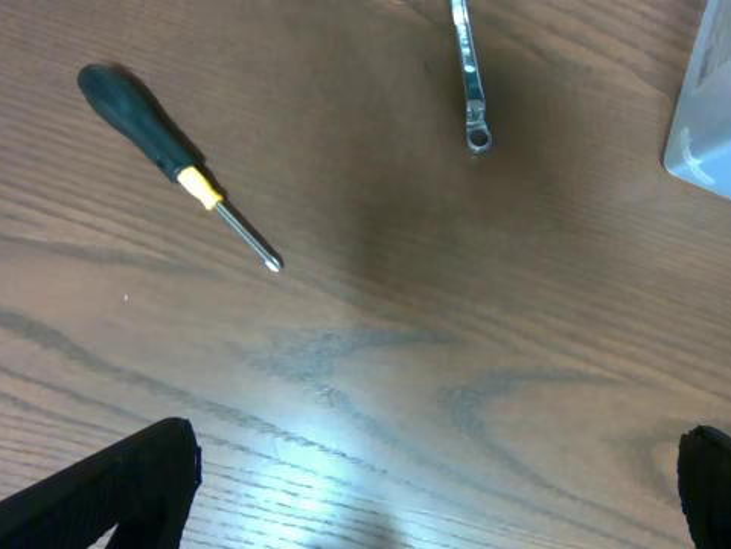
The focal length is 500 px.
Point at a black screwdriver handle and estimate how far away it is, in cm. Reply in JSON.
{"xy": [121, 99], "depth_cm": 26.3}
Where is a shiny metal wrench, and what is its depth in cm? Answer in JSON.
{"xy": [478, 134], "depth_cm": 29.7}
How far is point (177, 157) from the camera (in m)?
0.27
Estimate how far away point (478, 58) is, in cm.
30.6
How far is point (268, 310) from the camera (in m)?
0.28
